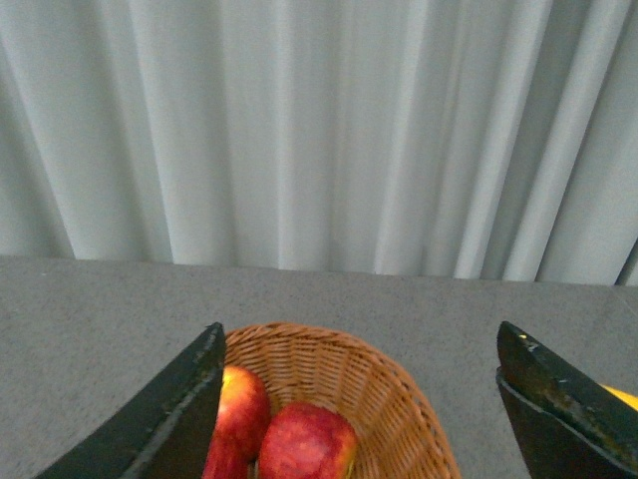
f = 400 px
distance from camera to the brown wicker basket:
31.0 centimeters
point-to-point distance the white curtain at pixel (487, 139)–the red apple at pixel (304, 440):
41.4 centimeters
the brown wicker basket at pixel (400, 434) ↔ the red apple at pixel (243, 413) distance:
12.3 centimeters
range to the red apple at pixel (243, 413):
29.3 centimeters
